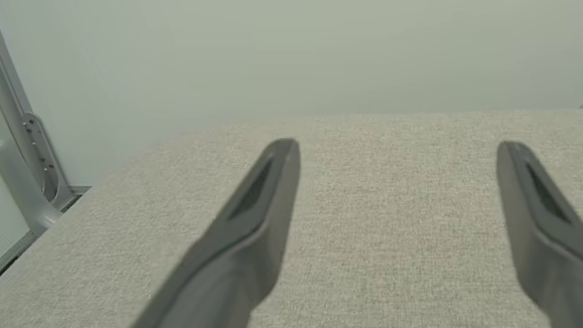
The distance between the lens and the spot at pixel (279, 124) is 49 centimeters.
The distance between the lens and the spot at pixel (543, 85) is 70 centimeters.
The distance of the spot at pixel (209, 303) from the spot at pixel (404, 302) is about 21 centimeters.
Ranking the spot at pixel (523, 316) and the spot at pixel (65, 49) by depth, the farther comes out as the spot at pixel (65, 49).
The distance from the camera to the spot at pixel (243, 105) is 84 centimeters.
The camera sees the spot at pixel (404, 302) at a depth of 26 centimeters.
